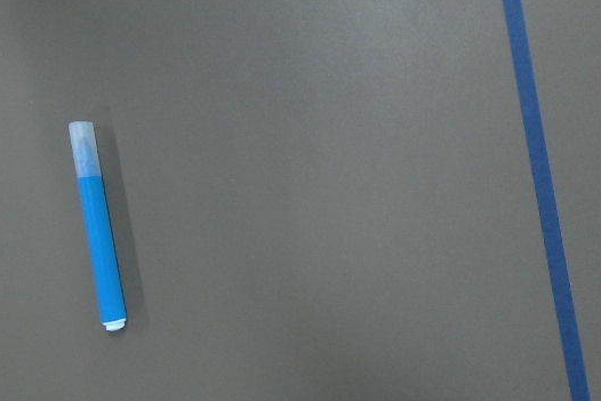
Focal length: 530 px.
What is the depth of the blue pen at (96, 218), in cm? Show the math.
Physical span ≈ 13.3 cm
Edges: (80, 121), (115, 329)
Apparent span = √((115 − 80)² + (329 − 121)²) = 211 px
Depth = focal length × physical span / apparent span = 530 × 13.3 / 211 = 33.4 cm
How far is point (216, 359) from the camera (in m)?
0.33
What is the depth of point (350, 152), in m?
0.32
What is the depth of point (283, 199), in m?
0.33
